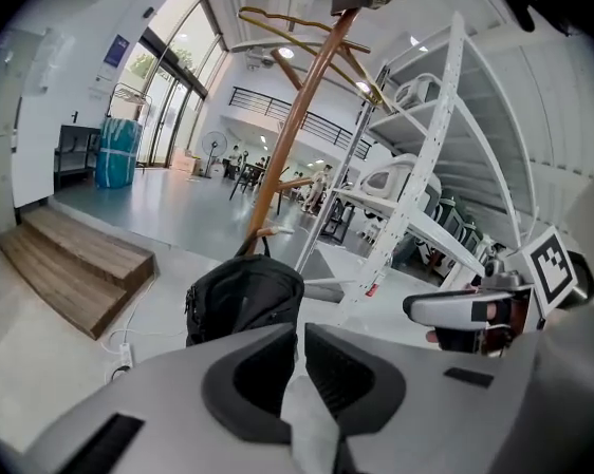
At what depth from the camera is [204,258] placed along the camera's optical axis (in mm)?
1045

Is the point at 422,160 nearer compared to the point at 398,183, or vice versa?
the point at 422,160

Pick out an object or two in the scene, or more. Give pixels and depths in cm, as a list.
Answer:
- backpack (242, 302): 33.9 cm
- rack pole (297, 127): 28.3 cm

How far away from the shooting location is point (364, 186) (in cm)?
70.8

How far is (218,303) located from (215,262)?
0.89 meters

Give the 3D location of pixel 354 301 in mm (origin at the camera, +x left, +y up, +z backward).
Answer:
(-192, -212, -485)

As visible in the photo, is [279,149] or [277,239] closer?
[279,149]

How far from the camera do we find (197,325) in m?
0.25

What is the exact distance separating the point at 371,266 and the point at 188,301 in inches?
18.84

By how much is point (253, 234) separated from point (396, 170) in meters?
0.60

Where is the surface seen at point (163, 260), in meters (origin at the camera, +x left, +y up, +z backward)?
(1.017, -0.164, -0.990)

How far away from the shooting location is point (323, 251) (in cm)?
93.8

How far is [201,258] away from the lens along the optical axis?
3.415 feet

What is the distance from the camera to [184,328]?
75.0cm

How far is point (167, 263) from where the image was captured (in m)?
1.00

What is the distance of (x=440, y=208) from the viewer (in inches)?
24.80

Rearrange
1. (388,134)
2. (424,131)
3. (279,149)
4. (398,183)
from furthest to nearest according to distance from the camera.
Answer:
1. (388,134)
2. (398,183)
3. (424,131)
4. (279,149)

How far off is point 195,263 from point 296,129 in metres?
1.14
